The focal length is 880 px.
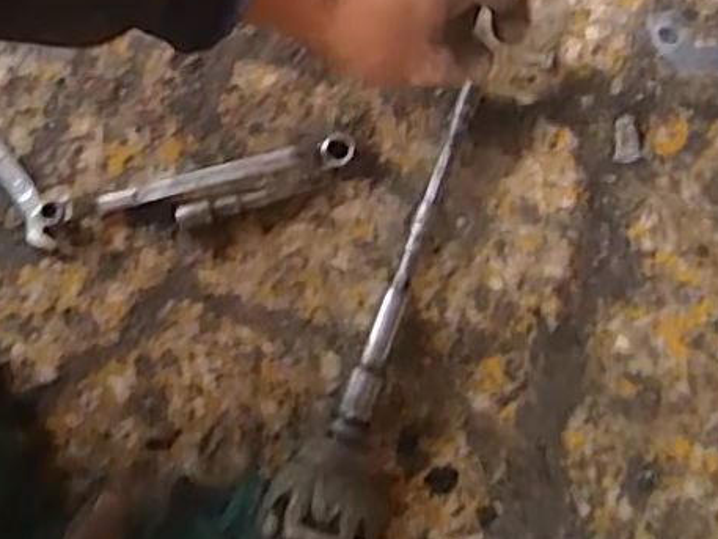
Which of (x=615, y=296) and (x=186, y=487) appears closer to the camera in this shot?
(x=186, y=487)

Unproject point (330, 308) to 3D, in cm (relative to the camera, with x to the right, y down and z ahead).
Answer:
(-1.5, 2.0, 46.5)

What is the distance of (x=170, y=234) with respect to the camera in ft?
1.53

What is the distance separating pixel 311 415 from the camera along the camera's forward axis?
0.46 m

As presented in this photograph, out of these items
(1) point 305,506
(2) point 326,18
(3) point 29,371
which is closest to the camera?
(2) point 326,18

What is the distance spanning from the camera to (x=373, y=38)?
13.73 inches

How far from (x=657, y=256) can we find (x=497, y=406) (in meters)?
0.12

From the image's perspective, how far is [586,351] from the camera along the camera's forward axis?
0.47m

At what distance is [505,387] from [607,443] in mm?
57

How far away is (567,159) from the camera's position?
1.590 feet

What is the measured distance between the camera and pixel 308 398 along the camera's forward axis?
1.497ft

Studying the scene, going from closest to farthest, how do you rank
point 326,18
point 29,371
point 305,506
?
1. point 326,18
2. point 305,506
3. point 29,371

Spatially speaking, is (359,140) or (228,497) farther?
(359,140)

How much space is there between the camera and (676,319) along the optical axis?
474 mm

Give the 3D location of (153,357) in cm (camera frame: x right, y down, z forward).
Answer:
(-10.6, 4.5, 45.7)

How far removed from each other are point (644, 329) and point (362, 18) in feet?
0.77

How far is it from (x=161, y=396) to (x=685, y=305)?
27.7 centimetres

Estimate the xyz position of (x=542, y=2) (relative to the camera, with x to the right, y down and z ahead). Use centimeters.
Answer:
(10.5, -15.2, 49.8)

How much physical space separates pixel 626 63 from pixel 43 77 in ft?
1.07

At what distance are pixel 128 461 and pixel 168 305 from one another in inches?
3.13

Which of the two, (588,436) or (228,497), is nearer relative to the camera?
(228,497)

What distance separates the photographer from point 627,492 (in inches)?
18.05

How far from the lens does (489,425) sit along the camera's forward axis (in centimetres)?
46.1
